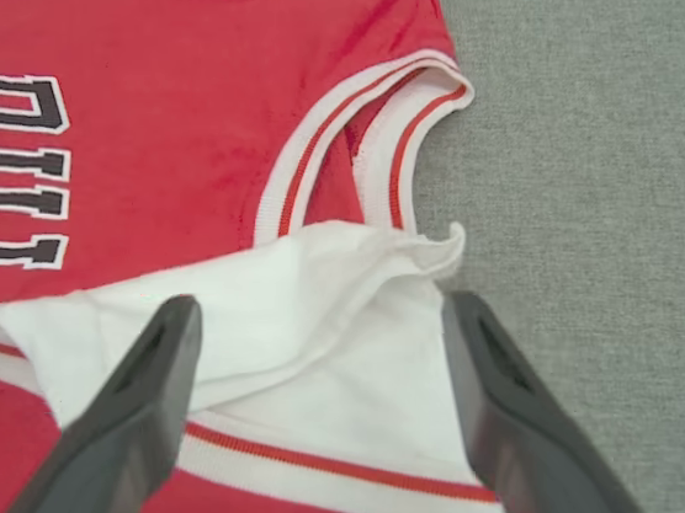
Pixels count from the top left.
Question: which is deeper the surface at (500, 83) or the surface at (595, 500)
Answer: Looks like the surface at (500, 83).

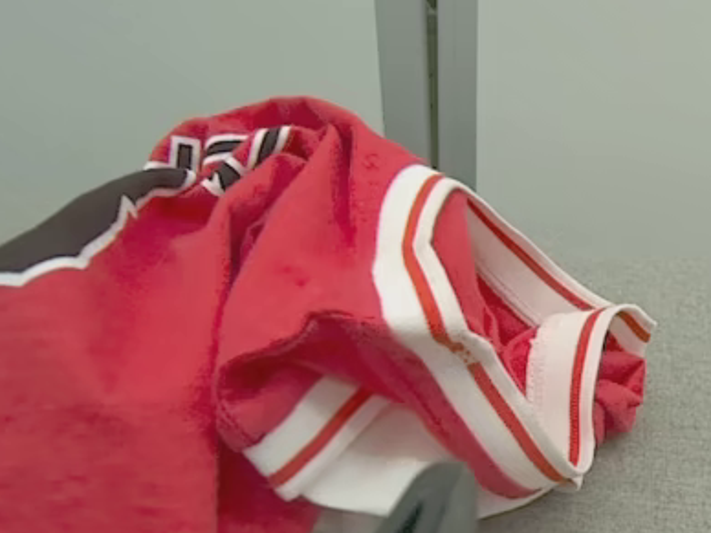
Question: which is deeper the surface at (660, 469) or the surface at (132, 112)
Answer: Looks like the surface at (132, 112).

